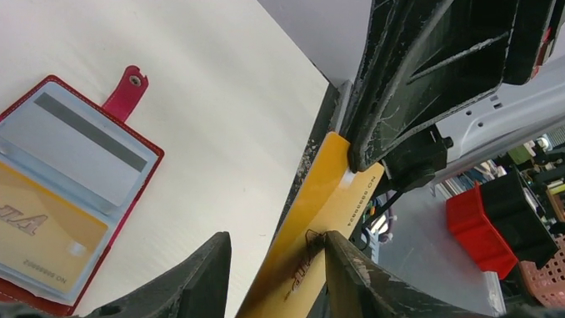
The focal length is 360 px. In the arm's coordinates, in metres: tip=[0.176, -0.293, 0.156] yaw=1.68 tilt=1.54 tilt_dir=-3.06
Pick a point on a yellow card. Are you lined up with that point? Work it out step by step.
Yellow card: at (333, 197)
Going straight down, the gripper lands at: (277, 235)
Offset right in the picture ≈ 0.006 m
Offset up in the picture ≈ 0.007 m
Picture right, in the arm's axes = (cos(yaw), sin(yaw)) = (cos(1.68), sin(1.68)) = (-0.109, 0.994)
Picture up, in the arm's axes = (-sin(yaw), cos(yaw)) = (-0.994, -0.109)
Move = offset right · picture right + offset up · picture up = 0.006 · (-0.109, 0.994) + 0.007 · (-0.994, -0.109) = (-0.008, 0.005) m
New position = tip + move = (0.176, -0.293) + (-0.008, 0.005) = (0.168, -0.288) m
Length of the move = √((-0.008)² + 0.005²) = 0.009 m
Lined up (within 0.02 m)? 0.009 < 0.02, so yes
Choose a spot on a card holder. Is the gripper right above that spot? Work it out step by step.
Card holder: at (32, 195)
Going straight down, the gripper lands at: (277, 235)
Offset right in the picture ≈ -0.084 m
Offset up in the picture ≈ 0.058 m
Picture right, in the arm's axes = (cos(yaw), sin(yaw)) = (cos(1.68), sin(1.68)) = (-0.109, 0.994)
Picture up, in the arm's axes = (-sin(yaw), cos(yaw)) = (-0.994, -0.109)
Move = offset right · picture right + offset up · picture up = -0.084 · (-0.109, 0.994) + 0.058 · (-0.994, -0.109) = (-0.048, -0.090) m
New position = tip + move = (0.176, -0.293) + (-0.048, -0.090) = (0.128, -0.383) m
Length of the move = √((-0.048)² + (-0.090)²) = 0.102 m
Lined up (within 0.02 m)? 0.102 ≥ 0.02, so no
